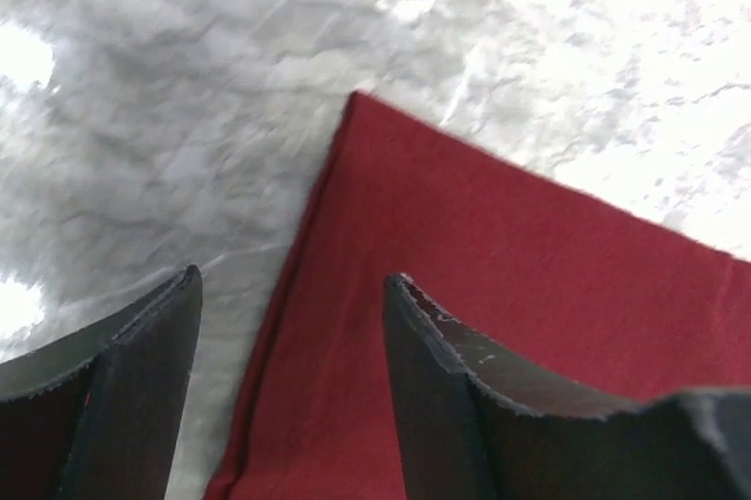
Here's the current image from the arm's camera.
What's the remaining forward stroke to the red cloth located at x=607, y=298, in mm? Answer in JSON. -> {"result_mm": 29}
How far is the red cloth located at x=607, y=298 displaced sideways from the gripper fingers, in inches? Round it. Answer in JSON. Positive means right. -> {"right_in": 5}
